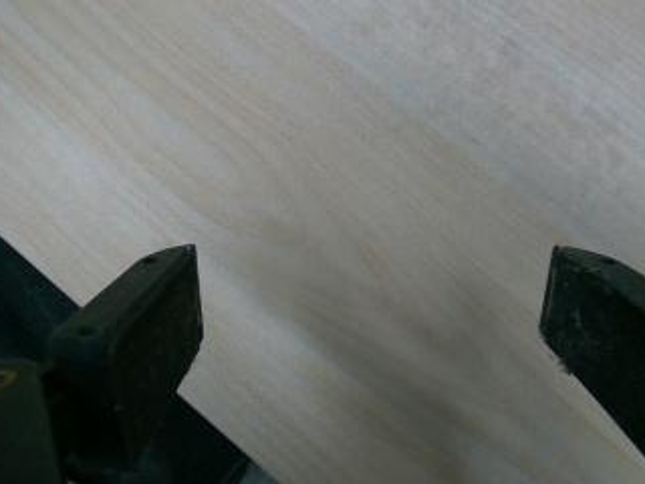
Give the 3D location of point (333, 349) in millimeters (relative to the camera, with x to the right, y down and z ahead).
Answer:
(3, 32, 129)

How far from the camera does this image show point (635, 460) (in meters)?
0.118

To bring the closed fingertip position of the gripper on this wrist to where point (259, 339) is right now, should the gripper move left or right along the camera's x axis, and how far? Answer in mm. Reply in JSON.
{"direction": "left", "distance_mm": 31}

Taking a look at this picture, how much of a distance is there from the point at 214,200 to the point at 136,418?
0.076 m

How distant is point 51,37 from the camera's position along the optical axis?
0.138m

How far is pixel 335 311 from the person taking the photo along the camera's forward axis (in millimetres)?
128

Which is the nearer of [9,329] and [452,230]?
[452,230]

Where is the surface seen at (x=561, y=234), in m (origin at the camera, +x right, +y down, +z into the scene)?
(0.066, -0.002, 0.119)

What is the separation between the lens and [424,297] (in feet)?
0.409

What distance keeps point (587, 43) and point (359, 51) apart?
0.203ft

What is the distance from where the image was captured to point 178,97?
13.3cm

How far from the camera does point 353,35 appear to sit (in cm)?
12.5

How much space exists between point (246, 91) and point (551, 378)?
120mm

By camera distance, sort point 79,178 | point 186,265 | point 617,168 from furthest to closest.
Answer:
point 79,178, point 617,168, point 186,265

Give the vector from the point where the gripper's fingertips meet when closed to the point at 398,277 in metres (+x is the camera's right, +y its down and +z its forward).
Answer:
(0.010, 0.004, 0.013)

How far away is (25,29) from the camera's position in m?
0.139

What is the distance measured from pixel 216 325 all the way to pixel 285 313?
0.022 meters

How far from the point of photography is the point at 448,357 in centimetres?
12.4

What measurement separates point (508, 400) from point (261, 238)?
3.34 inches

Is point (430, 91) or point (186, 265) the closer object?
point (186, 265)

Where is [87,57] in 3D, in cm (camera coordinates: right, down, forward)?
(-7.3, -5.7, 13.7)

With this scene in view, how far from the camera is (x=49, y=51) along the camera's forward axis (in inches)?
5.45

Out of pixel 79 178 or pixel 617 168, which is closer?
pixel 617 168

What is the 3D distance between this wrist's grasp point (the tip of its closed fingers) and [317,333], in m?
0.030

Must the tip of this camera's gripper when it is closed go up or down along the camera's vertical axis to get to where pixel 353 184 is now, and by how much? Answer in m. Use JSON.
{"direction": "up", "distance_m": 0.023}

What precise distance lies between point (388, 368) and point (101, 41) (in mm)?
132

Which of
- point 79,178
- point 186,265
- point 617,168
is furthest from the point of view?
point 79,178
